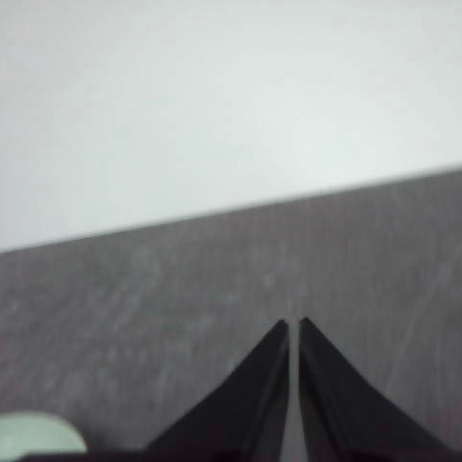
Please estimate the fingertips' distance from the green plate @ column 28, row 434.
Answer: around 29.3 cm
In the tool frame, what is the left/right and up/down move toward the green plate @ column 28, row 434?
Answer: 19.0 cm to the left / 17.9 cm down
